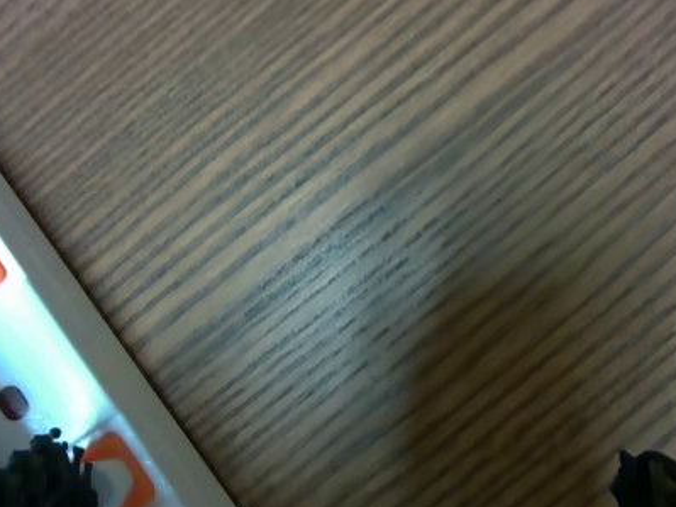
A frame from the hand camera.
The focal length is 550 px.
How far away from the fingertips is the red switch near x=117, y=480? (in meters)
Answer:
0.047
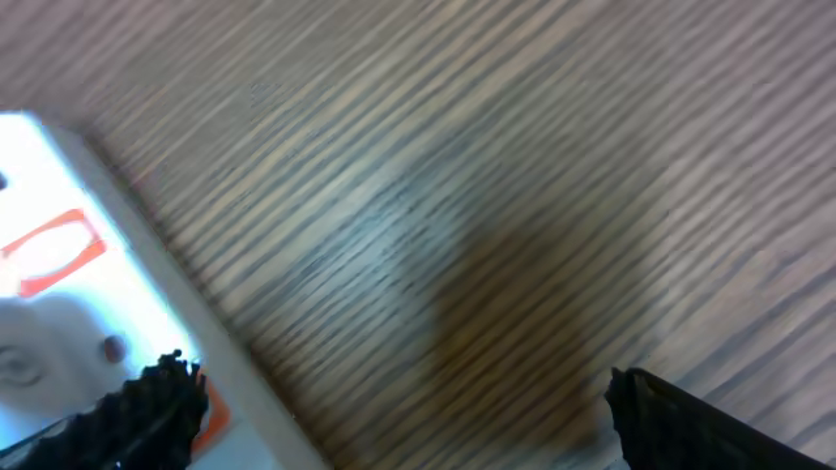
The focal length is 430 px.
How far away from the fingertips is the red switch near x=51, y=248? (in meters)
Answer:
0.096
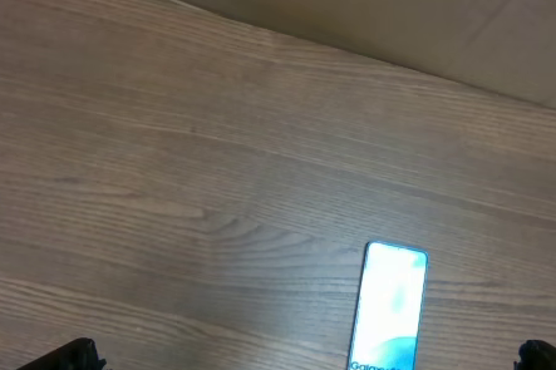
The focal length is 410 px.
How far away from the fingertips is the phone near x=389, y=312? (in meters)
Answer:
0.401
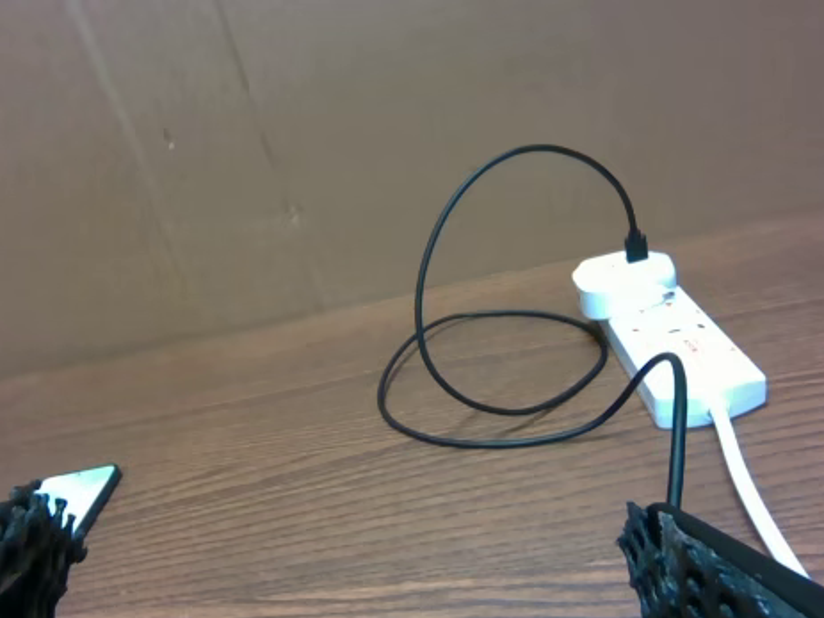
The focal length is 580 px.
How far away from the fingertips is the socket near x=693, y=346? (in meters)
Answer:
0.360
